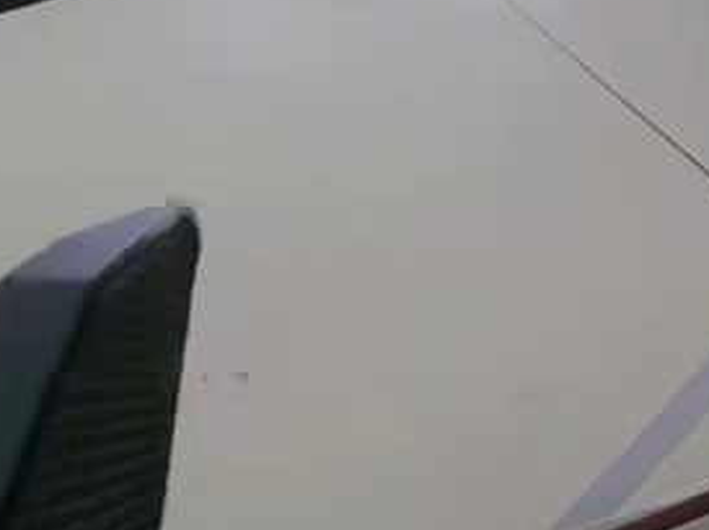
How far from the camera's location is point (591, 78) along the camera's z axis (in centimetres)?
40.1

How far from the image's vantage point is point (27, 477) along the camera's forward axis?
2.52 inches

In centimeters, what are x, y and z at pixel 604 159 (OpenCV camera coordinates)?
(8.9, -3.8, 35.6)

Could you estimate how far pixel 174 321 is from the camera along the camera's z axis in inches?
3.82

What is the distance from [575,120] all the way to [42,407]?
337 mm

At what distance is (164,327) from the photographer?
0.306 feet

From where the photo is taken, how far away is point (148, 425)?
0.088 m

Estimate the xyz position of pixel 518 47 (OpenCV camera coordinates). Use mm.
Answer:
(72, -95, 434)

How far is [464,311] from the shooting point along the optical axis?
1.000ft

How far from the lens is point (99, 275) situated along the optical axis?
3.13 inches

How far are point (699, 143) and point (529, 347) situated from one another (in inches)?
4.66

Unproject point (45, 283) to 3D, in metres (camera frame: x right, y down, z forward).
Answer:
(-0.023, 0.001, 0.077)

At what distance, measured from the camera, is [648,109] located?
37.6cm

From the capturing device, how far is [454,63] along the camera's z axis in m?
0.433
